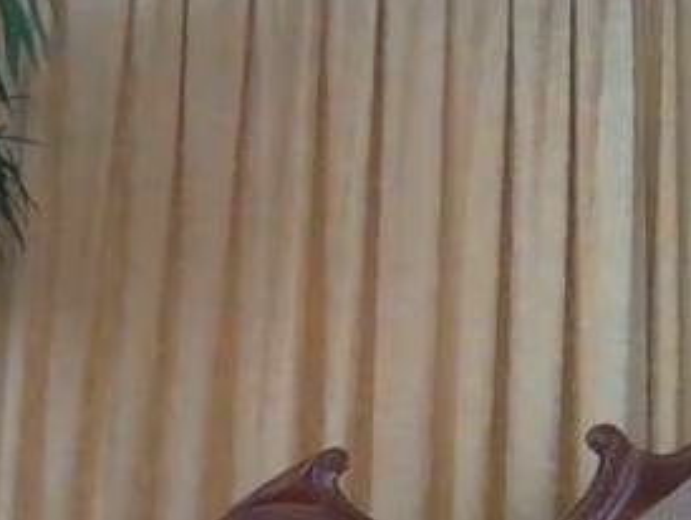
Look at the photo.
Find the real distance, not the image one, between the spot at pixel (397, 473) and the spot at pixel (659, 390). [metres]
0.7 metres
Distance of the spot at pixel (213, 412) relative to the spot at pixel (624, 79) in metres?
1.4 metres
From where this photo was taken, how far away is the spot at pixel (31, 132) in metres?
2.6 metres
